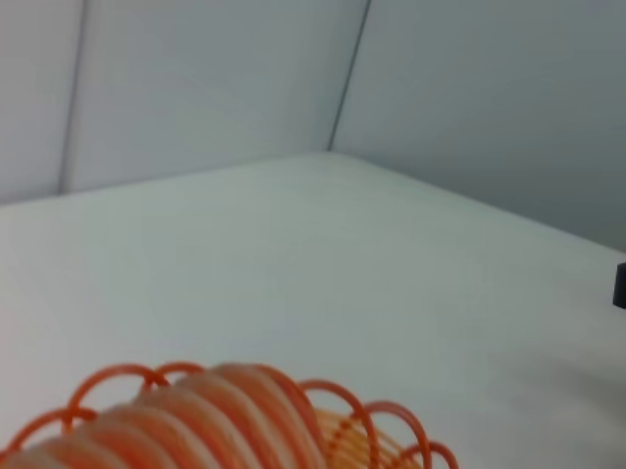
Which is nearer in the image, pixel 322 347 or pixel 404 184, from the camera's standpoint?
pixel 322 347

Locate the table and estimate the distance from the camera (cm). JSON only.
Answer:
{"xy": [256, 259], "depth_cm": 56.2}

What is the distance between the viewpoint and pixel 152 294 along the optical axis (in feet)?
1.552

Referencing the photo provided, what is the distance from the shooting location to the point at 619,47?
0.881 metres

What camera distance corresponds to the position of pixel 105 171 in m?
0.633

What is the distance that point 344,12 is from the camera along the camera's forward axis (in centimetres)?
86.7

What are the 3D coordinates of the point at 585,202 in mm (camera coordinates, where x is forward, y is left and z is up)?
(920, -272, 33)

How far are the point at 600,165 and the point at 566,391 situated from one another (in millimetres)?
471

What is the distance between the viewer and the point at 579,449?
0.432 meters

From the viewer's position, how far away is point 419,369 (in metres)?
0.469

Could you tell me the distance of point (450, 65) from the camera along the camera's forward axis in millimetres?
909

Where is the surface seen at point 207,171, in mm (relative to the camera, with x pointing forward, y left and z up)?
(738, 87, 53)

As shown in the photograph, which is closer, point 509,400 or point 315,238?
point 509,400

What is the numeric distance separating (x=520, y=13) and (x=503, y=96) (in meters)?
0.080

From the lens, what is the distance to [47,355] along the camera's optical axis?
0.388 m

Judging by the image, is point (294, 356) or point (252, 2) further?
point (252, 2)

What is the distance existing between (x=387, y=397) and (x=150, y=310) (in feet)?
0.415
